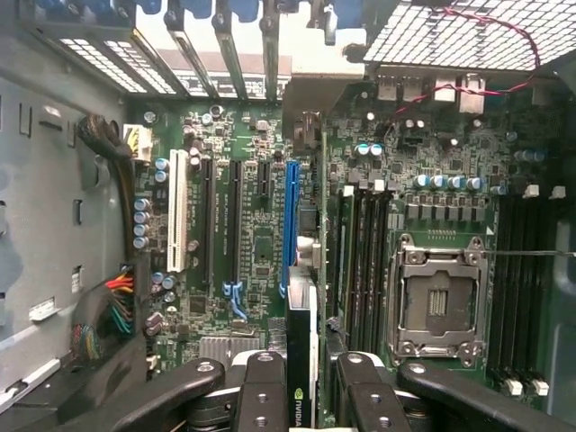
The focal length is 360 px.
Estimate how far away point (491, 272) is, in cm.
27.2
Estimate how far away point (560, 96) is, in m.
0.249
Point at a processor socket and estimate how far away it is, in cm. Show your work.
Position in the image: (436, 285)
Opposite edges: (434, 356), (439, 249)
Span in the image = √((439 - 434)² + (356 - 249)²) = 107 px
Real span ≈ 8.3 cm
Distance from the camera = focal length × real span / span in the image = 360 × 8.3 / 107 = 27.9 cm
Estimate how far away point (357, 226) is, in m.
0.262
